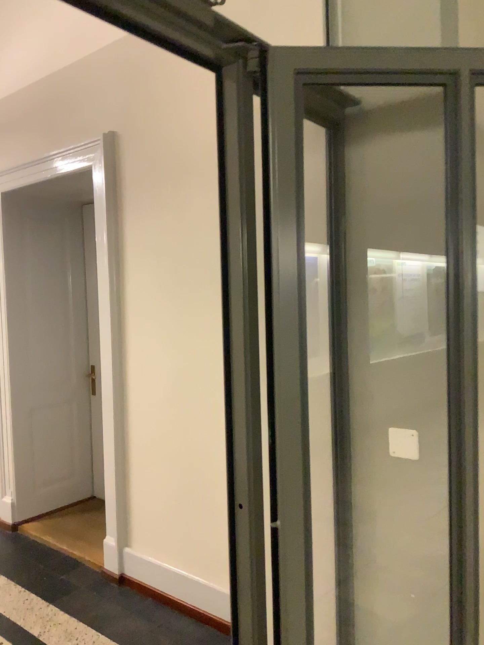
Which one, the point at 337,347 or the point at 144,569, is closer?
the point at 337,347

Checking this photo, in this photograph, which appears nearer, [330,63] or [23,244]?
[330,63]

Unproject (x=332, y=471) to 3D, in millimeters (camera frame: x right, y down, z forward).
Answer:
(201, 342, 1174)

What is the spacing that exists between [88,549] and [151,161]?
2.40 metres

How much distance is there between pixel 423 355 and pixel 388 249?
31 centimetres

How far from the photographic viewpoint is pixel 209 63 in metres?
1.16

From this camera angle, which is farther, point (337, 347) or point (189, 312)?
point (189, 312)

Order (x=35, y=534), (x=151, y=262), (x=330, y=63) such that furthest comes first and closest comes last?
(x=35, y=534), (x=151, y=262), (x=330, y=63)

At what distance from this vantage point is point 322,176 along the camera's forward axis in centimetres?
114

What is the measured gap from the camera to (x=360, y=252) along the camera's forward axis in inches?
45.4

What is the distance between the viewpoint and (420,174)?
4.81ft

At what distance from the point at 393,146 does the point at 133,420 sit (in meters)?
2.09

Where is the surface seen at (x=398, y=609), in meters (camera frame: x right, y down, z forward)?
(0.43, 0.81, 1.46)

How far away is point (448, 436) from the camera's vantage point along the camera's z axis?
1160 mm

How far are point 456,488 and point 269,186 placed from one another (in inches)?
30.0

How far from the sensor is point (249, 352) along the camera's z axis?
4.02 feet

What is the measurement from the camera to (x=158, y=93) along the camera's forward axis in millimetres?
2740

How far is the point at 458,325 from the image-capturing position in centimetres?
112

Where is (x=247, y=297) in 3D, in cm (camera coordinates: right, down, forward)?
(1, -4, 122)

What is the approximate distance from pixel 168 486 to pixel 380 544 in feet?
4.96

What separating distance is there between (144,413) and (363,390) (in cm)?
194

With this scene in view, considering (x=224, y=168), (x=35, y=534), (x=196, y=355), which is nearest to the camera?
(x=224, y=168)

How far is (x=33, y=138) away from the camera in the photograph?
11.5ft
